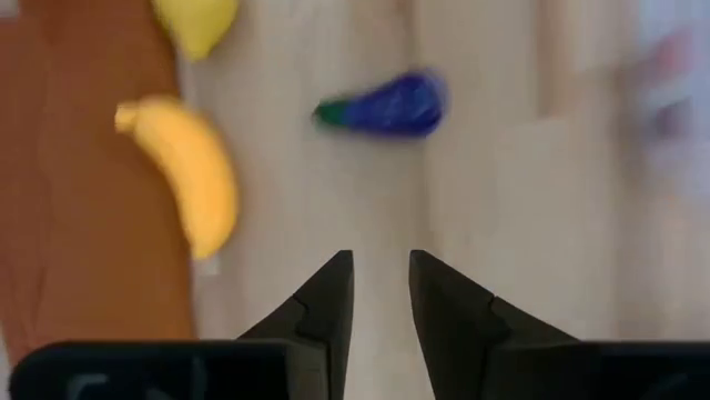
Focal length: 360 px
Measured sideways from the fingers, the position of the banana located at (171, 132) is 0.11 meters left.
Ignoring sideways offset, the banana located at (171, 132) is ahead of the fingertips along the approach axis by 0.11 meters.
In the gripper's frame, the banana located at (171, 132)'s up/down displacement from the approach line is 0.02 meters up.
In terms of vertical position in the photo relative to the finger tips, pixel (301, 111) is further up.
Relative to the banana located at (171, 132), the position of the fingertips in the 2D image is lower.
